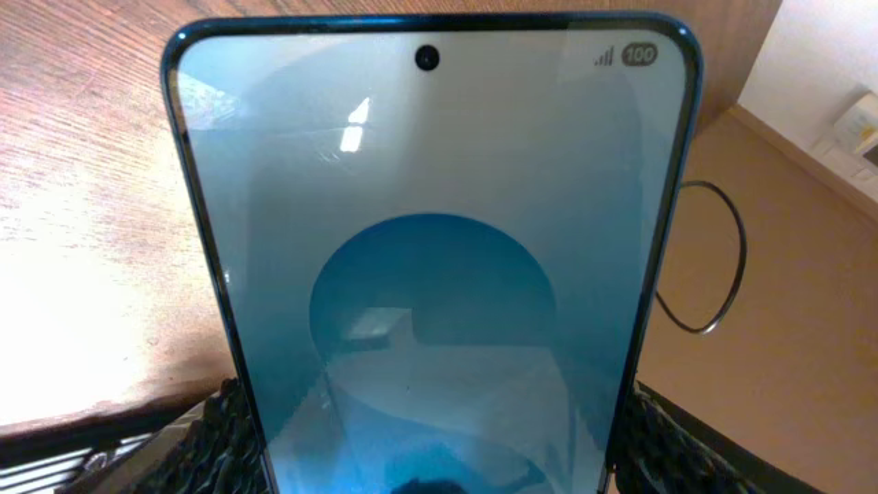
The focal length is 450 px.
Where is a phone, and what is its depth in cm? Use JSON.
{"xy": [434, 157], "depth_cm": 6.9}
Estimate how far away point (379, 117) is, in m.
0.07
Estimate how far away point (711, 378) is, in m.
0.72
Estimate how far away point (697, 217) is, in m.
0.79
